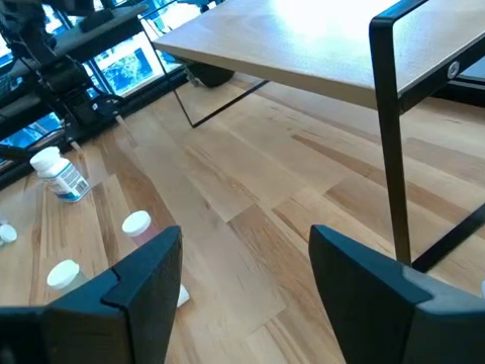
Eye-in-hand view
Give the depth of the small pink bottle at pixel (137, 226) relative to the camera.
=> 29.4 cm
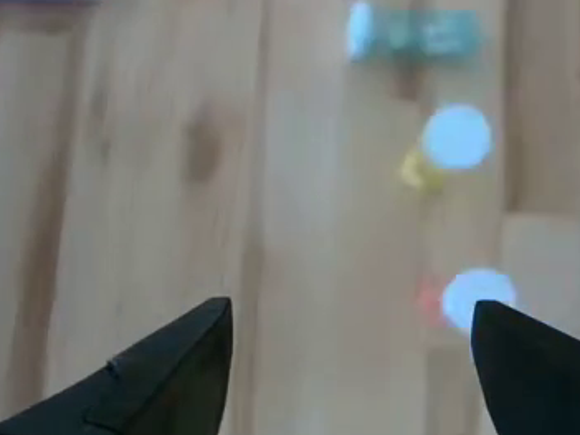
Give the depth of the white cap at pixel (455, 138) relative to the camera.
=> 21.6 cm
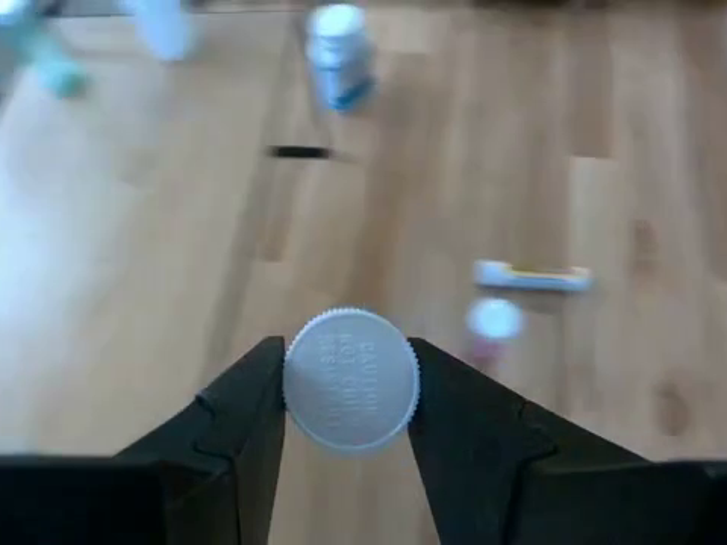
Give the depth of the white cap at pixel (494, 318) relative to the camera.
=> 30.3 cm
